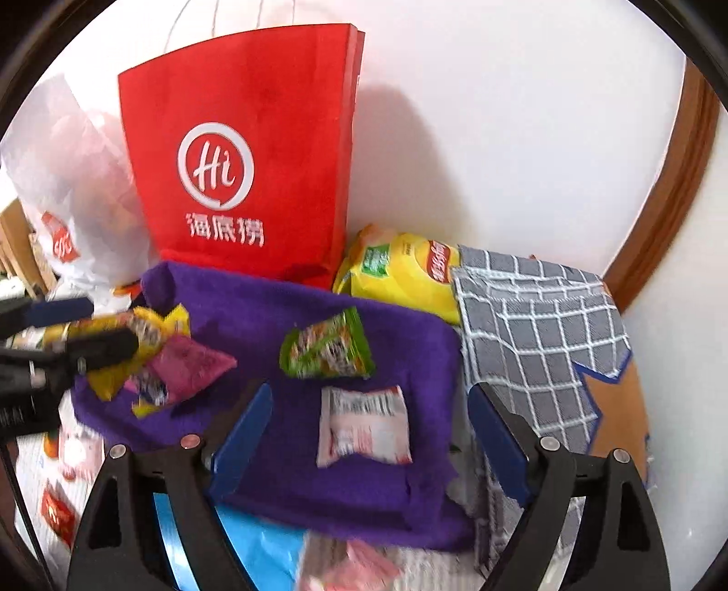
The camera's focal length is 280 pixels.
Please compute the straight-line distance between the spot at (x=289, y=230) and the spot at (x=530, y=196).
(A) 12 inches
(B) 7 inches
A
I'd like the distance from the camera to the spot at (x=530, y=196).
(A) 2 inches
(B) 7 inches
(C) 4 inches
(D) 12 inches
D
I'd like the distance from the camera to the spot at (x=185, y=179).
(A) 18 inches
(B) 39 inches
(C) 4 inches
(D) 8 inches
D
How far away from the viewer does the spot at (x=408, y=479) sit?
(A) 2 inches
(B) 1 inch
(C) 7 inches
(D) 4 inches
C
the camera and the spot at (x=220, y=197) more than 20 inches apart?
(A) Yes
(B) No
B
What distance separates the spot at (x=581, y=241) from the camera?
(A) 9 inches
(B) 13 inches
B
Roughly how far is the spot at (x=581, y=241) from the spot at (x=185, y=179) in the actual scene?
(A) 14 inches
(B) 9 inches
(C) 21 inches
C
